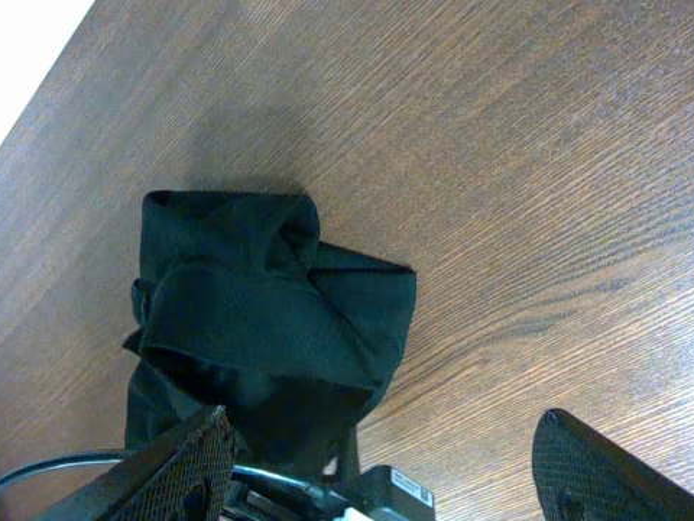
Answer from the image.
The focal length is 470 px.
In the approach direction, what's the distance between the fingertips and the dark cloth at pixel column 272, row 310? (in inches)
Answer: Around 7.5 in
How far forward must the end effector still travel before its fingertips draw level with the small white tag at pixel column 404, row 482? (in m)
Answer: Around 0.094 m
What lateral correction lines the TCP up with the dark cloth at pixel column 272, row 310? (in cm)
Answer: Left 7.2 cm
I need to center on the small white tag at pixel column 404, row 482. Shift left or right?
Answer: Right
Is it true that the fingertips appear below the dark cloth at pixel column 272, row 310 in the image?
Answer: Yes
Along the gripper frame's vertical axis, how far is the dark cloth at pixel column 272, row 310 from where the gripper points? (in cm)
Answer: Down 8.6 cm
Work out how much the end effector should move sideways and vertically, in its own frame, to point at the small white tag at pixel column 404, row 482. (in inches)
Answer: Right 0.4 in; down 5.0 in
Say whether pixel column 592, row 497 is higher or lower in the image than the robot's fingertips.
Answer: Lower
